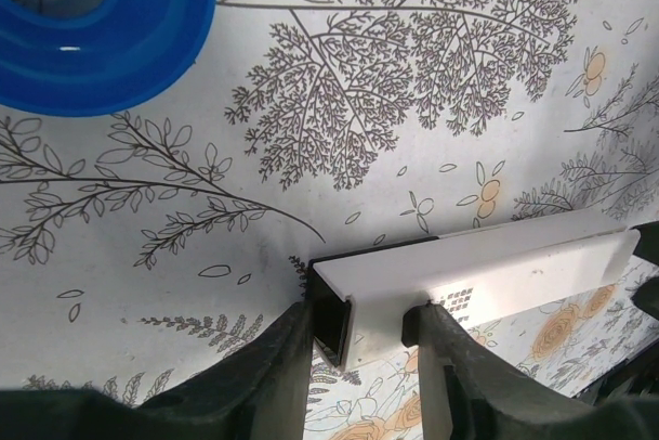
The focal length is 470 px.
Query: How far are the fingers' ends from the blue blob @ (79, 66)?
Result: 10.0 cm.
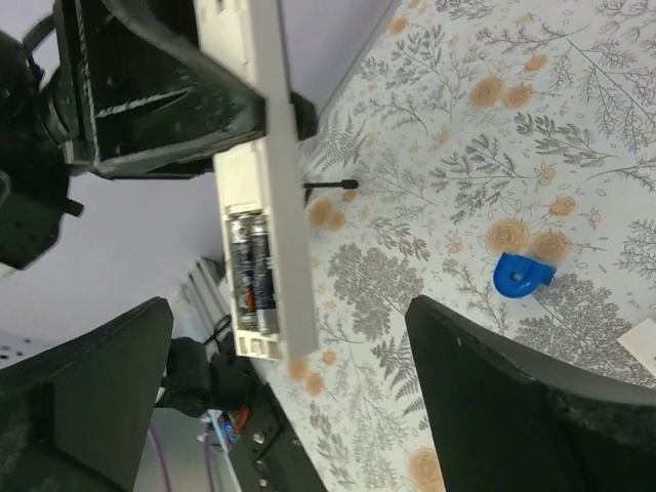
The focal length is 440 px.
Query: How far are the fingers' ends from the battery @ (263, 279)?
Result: 2.5 cm.
